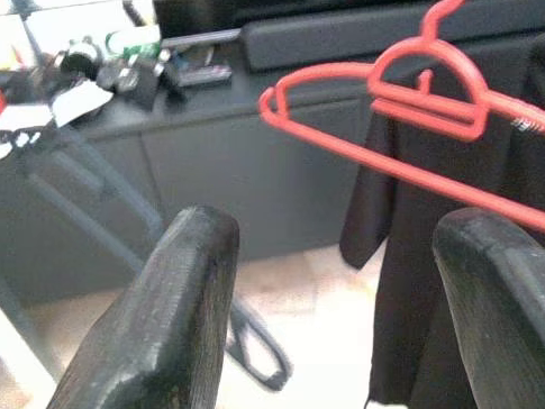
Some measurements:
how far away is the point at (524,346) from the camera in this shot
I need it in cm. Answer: 6.4
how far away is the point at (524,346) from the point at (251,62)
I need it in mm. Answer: 901
